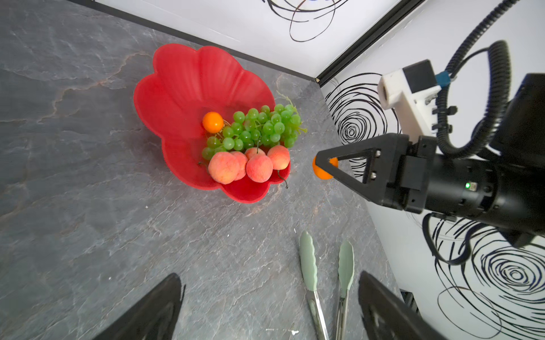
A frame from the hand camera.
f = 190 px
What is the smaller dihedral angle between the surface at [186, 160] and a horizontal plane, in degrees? About 42°.
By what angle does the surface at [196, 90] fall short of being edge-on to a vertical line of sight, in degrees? About 54°.
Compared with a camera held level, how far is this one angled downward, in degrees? About 45°.
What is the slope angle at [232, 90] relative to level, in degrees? About 46°.
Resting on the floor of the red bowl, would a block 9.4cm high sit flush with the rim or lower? No.
